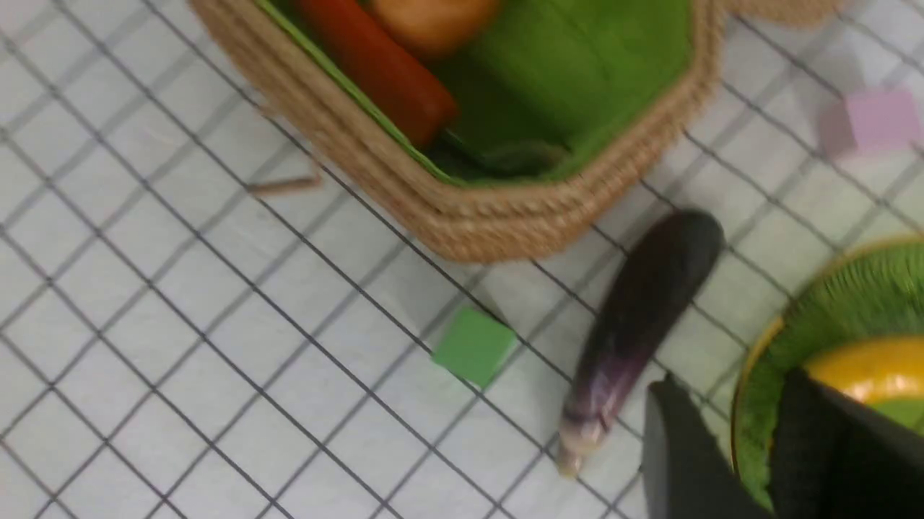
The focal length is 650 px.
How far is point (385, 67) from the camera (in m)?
0.33
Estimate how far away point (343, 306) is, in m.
0.39
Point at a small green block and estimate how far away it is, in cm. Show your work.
Location: (470, 352)
Edge pixels: (457, 374), (491, 318)
Size in pixels = sqrt((491 - 457)^2 + (374 - 318)^2) = 66 px
True size: about 3.5 cm
Distance from the camera = focal length * true size / size in pixels = 650 * 3.5 / 66 = 34.5 cm
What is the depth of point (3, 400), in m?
0.39
